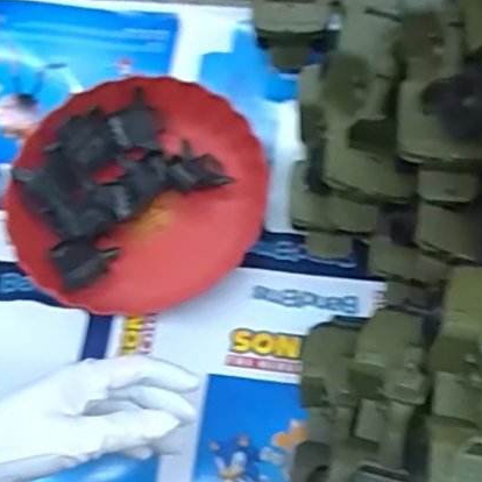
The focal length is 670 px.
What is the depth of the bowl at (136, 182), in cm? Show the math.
Opposite edges: (2, 196), (268, 196)
Real size ≈ 25.6 cm
Size in pixels = 268 - 2 = 266 px
Distance from the camera = focal length * real size / size in pixels = 670 * 25.6 / 266 = 64.5 cm
